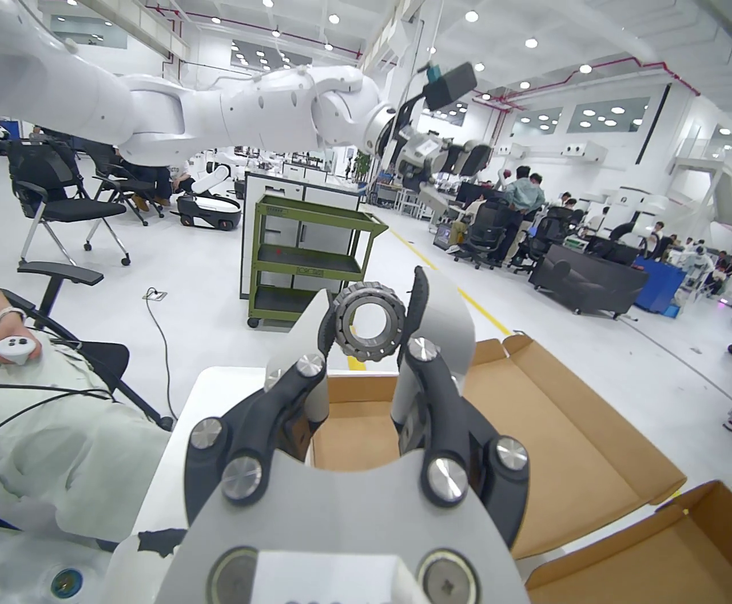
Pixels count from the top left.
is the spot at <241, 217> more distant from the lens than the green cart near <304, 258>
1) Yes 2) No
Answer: 1
